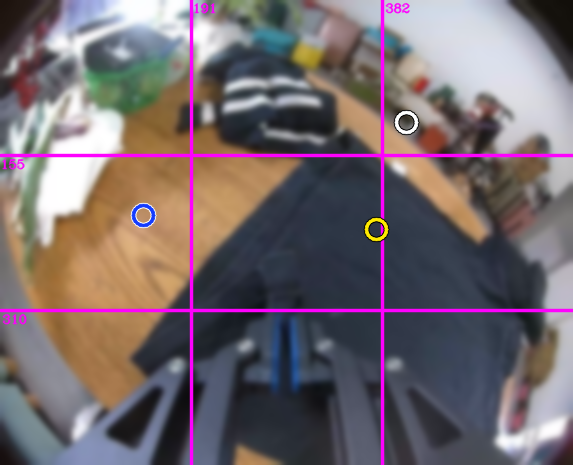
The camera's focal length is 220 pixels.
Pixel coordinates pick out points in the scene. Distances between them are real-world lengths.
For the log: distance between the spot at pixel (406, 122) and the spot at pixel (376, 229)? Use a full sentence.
The segment joining the spot at pixel (406, 122) and the spot at pixel (376, 229) has a length of 2290 mm.
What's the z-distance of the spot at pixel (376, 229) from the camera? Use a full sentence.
The distance between the camera and the spot at pixel (376, 229) comes out to 249 mm.
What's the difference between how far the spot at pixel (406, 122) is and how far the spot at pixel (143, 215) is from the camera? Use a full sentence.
How much farther the spot at pixel (406, 122) is than the spot at pixel (143, 215) from the camera: 1603 mm.
